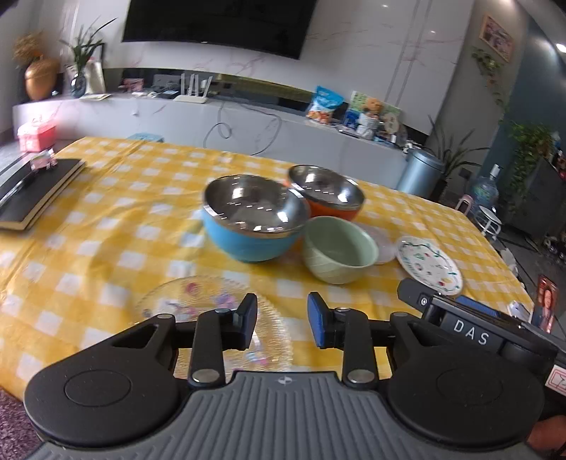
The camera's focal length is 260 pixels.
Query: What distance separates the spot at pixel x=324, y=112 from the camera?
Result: about 158.2 cm
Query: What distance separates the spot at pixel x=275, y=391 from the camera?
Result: about 5.5 cm
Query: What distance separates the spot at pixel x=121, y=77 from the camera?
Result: about 135.4 cm
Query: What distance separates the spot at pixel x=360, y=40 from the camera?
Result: about 132.6 cm
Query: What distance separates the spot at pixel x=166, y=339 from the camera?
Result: about 7.7 cm
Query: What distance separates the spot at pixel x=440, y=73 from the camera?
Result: about 143.7 cm
